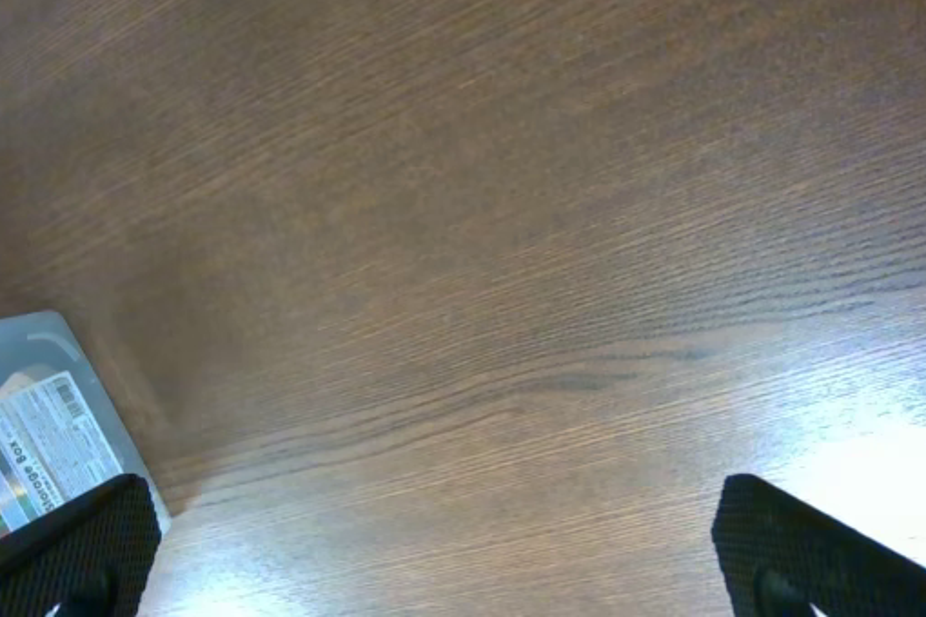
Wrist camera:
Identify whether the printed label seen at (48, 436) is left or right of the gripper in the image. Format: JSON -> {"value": "left"}
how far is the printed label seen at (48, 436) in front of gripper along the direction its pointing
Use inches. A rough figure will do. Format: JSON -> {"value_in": 7}
